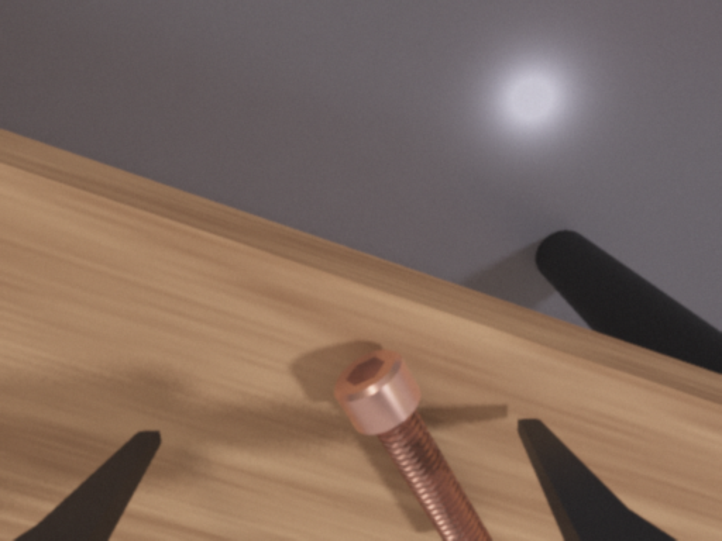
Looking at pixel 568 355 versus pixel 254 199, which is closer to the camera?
pixel 568 355

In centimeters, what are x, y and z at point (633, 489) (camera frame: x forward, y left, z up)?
(14.0, -7.7, -6.2)

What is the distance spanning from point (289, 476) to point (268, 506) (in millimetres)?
13

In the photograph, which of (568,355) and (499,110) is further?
(499,110)

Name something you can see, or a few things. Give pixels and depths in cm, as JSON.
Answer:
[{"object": "bolt", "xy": [408, 440], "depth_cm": 12.0}]

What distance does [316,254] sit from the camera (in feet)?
0.44

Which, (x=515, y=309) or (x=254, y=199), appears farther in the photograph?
(x=254, y=199)

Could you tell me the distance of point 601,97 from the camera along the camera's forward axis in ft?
2.44

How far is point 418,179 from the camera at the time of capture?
79.4 centimetres

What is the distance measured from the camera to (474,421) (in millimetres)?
134

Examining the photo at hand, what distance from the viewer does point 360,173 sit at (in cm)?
79.4

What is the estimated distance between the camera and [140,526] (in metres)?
0.15

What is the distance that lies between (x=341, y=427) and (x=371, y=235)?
2.295ft

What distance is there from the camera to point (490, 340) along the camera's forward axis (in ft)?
0.41

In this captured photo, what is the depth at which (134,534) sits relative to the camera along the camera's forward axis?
152mm

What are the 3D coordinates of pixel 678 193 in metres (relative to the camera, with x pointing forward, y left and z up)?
(0.789, -0.504, 0.122)

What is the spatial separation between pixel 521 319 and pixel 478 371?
0.02 meters

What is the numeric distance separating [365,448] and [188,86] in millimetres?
751
